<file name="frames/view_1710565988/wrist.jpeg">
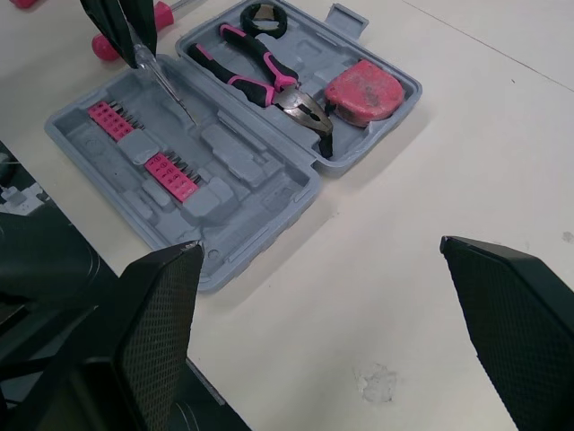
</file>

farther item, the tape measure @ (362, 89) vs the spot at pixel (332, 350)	tape measure @ (362, 89)
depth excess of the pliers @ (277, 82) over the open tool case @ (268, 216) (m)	0.045
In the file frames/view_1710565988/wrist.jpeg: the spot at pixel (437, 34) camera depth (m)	0.378
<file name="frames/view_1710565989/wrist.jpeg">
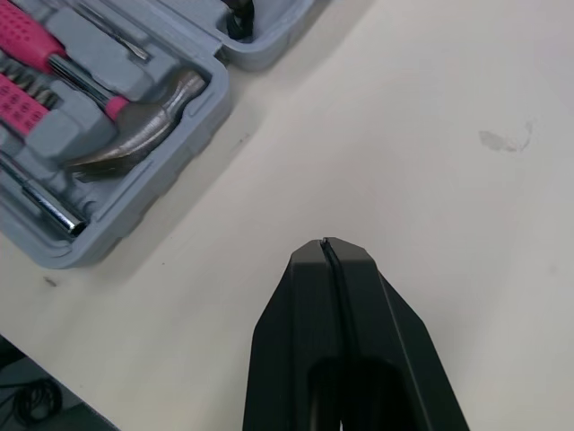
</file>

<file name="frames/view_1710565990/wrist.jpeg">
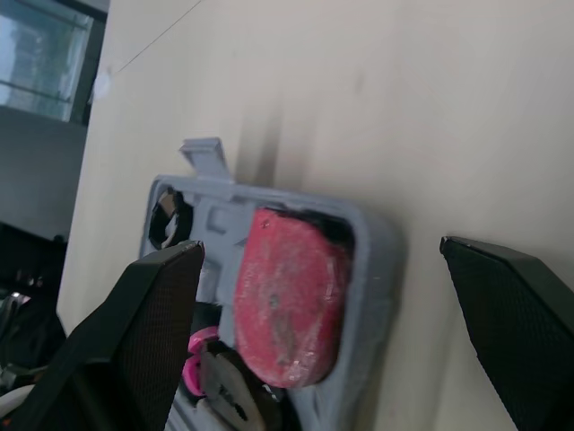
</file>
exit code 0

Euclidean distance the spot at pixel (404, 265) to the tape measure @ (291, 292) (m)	0.039
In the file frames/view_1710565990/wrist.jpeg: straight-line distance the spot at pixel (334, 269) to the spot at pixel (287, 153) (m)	0.080
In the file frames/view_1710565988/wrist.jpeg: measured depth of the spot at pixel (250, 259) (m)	0.246
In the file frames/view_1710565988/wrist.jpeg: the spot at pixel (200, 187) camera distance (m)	0.269
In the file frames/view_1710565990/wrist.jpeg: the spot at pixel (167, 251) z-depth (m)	0.087
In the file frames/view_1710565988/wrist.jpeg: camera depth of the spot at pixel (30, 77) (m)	0.344
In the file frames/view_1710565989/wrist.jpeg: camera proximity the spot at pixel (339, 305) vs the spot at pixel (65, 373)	spot at pixel (339, 305)
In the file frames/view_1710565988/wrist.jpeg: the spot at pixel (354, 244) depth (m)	0.263
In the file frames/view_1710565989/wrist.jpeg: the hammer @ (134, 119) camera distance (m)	0.171
